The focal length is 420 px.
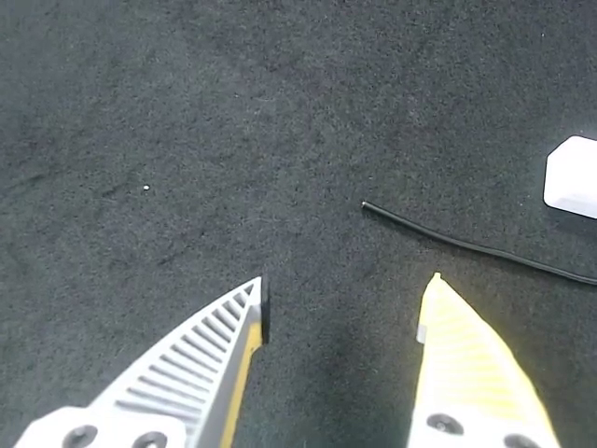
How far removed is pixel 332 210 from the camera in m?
0.19

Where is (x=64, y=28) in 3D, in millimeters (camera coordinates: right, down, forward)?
(-112, -95, 212)

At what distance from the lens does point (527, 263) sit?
0.19 metres

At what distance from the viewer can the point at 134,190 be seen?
7.36 inches

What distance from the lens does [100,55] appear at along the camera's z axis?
0.21 m

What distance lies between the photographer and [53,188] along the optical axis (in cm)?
18.4

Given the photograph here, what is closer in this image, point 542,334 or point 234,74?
point 542,334

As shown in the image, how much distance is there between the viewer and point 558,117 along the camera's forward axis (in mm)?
218

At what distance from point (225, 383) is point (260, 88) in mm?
157

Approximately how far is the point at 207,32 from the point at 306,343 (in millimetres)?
161

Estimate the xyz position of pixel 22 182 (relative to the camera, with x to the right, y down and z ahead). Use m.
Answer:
(-0.115, -0.016, 0.184)

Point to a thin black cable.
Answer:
(466, 245)

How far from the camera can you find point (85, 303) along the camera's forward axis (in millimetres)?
169

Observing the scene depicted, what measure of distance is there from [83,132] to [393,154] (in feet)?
0.47

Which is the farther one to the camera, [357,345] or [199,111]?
[199,111]

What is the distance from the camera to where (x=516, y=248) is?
19.1cm

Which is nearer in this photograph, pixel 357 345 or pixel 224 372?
pixel 224 372

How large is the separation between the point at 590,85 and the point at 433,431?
0.766 feet
